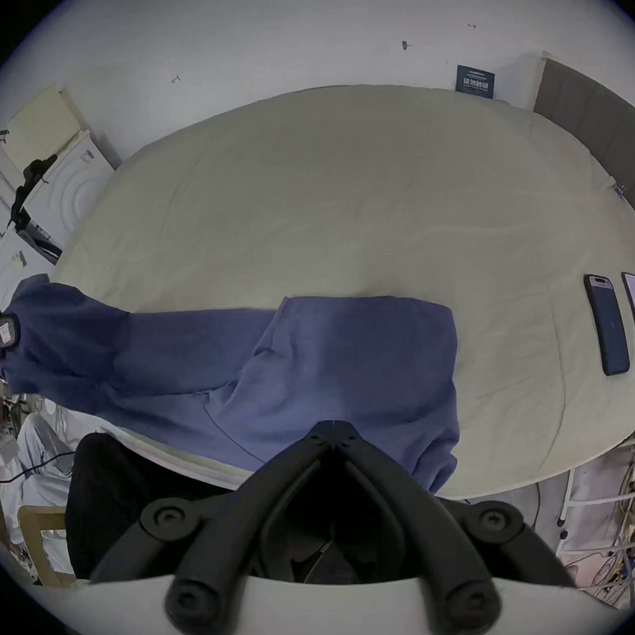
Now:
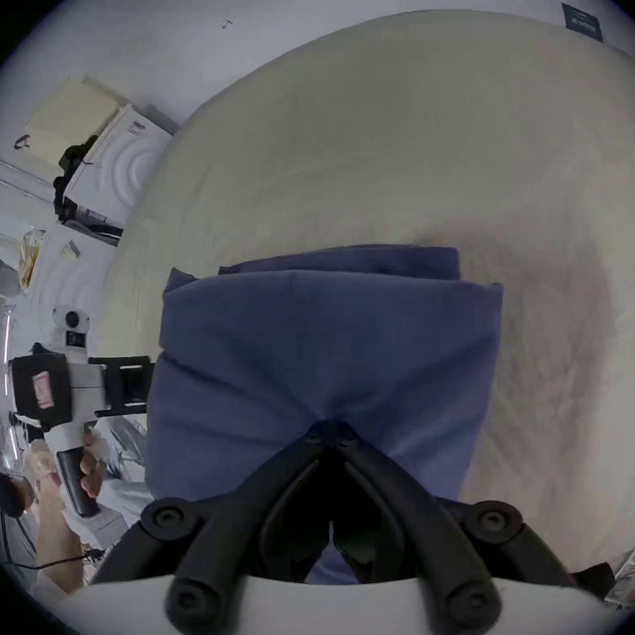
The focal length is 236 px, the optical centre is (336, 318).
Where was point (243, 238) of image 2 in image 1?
[132, 276]
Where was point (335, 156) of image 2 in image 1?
[174, 238]
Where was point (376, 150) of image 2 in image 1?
[187, 237]
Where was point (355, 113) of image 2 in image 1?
[192, 211]
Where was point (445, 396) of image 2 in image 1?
[175, 335]
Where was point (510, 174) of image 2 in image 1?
[227, 246]
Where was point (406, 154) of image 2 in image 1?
[196, 240]
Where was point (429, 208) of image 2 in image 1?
[191, 266]
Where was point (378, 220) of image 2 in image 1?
[175, 272]
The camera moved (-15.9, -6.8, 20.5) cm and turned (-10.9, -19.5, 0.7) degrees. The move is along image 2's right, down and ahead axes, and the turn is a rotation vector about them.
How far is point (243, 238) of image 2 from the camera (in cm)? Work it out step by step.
Same point in image 1: (132, 276)
Lens distortion: too large to triangulate
Depth ≈ 19.3 cm
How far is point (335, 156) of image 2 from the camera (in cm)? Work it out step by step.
Same point in image 1: (174, 238)
Lens distortion: too large to triangulate
Depth ≈ 16.5 cm
